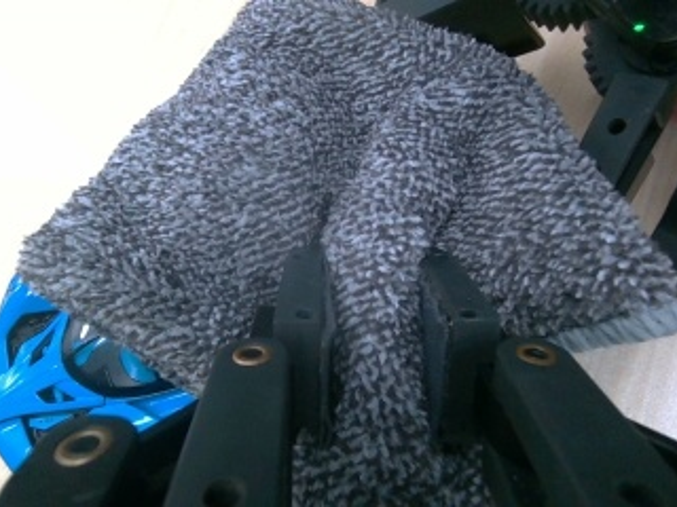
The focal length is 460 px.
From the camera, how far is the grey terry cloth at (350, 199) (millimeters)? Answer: 91 mm.
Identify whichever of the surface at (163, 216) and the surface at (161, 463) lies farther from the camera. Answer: The surface at (163, 216).
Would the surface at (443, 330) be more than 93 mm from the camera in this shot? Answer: No.
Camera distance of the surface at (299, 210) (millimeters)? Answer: 94 mm.
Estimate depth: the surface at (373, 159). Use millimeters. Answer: 94 mm.
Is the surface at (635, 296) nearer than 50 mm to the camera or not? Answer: No.
